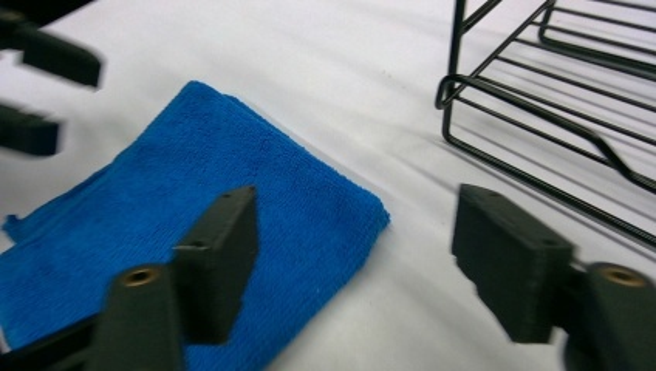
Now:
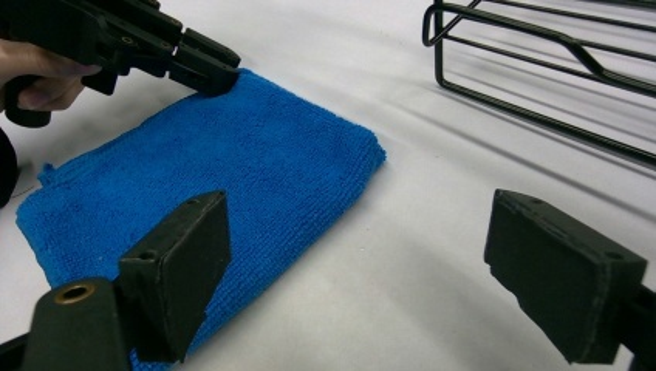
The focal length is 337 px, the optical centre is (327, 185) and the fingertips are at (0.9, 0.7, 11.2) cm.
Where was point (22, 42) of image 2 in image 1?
out of view
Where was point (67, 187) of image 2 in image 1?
[36, 246]
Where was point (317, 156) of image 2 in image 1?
[318, 218]
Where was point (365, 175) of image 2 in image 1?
[370, 245]
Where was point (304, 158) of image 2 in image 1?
[303, 219]
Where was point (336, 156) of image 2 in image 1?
[339, 221]
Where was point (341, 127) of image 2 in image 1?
[344, 190]
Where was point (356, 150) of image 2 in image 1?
[361, 218]
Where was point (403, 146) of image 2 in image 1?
[407, 206]
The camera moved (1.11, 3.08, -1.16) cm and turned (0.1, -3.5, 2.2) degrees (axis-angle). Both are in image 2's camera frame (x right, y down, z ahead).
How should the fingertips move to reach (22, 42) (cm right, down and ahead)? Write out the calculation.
Match in image 1: out of view, so can't triangulate
Depth ≈ 18.1 cm
Right of the camera = (x - centre x) * depth / focal length = (22 - 327) * 18.1 / 337 = -16.4 cm
Down from the camera = (y - centre y) * depth / focal length = (42 - 185) * 18.1 / 337 = -7.7 cm
Offset = (right, down, depth) - fingertips = (-16.4, -7.7, 18.1) - (0.9, 0.7, 11.2) = (-17.3, -8.4, 6.9) cm
If I closed now, would that point be between the fingertips? no
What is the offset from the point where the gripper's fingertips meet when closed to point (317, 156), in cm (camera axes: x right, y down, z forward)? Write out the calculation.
Match in image 1: (318, 218)
Lens distortion: small
Without the rotation = (318, 218) rotated by (-0.1, 3.5, -2.2) degrees = (340, 219)
Parallax in y = 219 - 156 = 63 px
Pixels from centre = 219 - 185 = 34 px
Depth = (focal length * move down - pixels from centre * move ahead) / parallax = (337 * 3.08 - 34 * (-1.16)) / 63 = (1037.96 - (-39.44)) / 63 = 1077.4 / 63 = 17.1 cm
Right of the camera = (x - centre x) * depth / focal length = (317 - 327) * 17.1 / 337 = -0.5 cm
Down from the camera = (y - centre y) * depth / focal length = (156 - 185) * 17.1 / 337 = -1.5 cm
Offset = (right, down, depth) - fingertips = (-0.5, -1.5, 17.1) - (0.9, 0.7, 11.2) = (-1.4, -2.2, 5.9) cm
If I closed now, would that point be between the fingertips? no
